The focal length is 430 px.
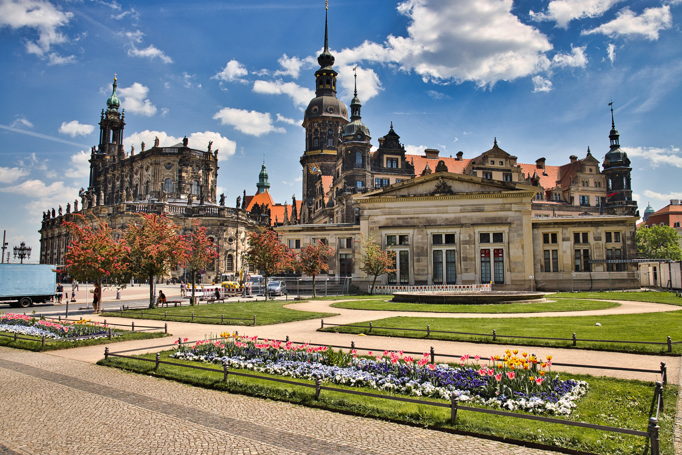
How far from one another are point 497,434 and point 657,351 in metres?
8.54

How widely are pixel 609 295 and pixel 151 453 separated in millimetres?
38230

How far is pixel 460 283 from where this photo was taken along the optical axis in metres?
44.8

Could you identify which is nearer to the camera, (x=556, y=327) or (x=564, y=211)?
(x=556, y=327)

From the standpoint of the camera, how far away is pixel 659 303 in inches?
1109

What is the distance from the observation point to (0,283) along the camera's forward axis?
3416 cm

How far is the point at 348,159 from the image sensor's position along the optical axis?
224 feet

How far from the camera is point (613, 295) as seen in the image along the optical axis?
1375 inches

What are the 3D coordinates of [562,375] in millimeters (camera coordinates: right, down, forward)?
(5130, 3412, 9977)

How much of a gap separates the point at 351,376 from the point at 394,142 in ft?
212

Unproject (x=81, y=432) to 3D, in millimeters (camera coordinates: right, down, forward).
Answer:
(-4492, 3549, 7461)

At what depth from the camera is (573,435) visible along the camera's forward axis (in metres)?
6.70

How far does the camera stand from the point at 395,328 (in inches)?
623

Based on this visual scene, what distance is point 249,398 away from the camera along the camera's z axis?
9.45 metres

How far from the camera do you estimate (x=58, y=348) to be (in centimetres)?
1549

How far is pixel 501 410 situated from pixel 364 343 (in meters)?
7.02

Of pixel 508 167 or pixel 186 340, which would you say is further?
pixel 508 167

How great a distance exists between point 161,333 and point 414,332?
10.3 metres

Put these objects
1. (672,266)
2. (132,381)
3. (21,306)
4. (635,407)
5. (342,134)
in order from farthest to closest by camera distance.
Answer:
(342,134), (672,266), (21,306), (132,381), (635,407)

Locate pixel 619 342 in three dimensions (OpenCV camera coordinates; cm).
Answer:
(794, 327, 1230)

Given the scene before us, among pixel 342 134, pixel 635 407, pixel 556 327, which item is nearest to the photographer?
pixel 635 407

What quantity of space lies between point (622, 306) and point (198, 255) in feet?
103
